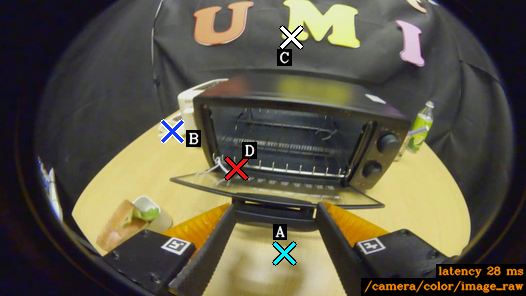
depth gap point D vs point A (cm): 12.8
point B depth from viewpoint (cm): 50.8
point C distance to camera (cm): 49.1
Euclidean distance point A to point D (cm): 21.3
